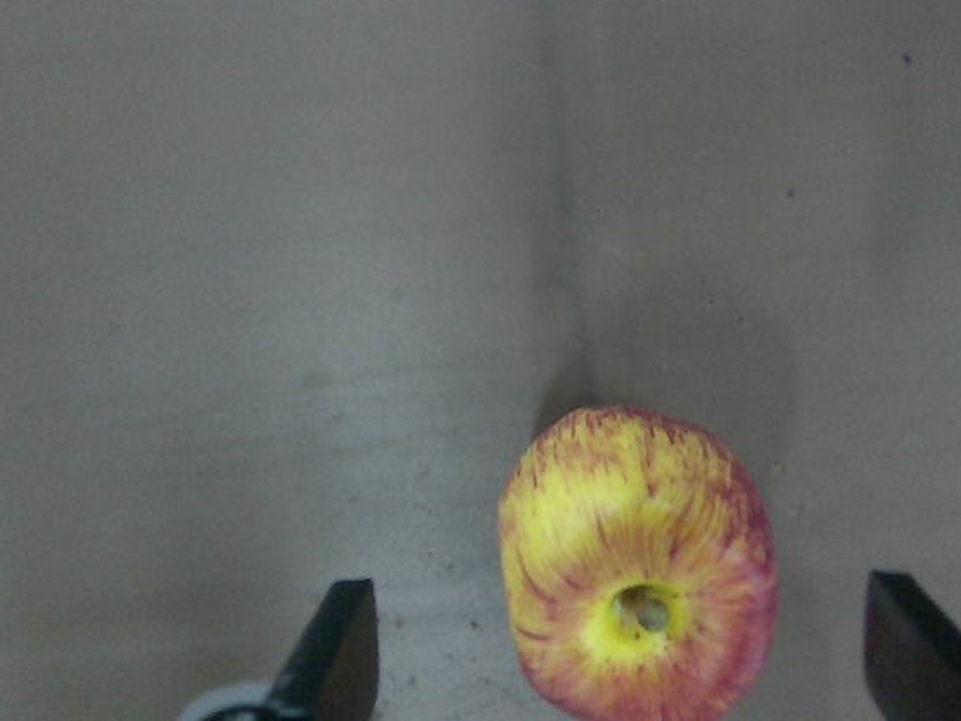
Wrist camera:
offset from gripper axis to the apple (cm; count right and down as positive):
[+0.5, -0.5]
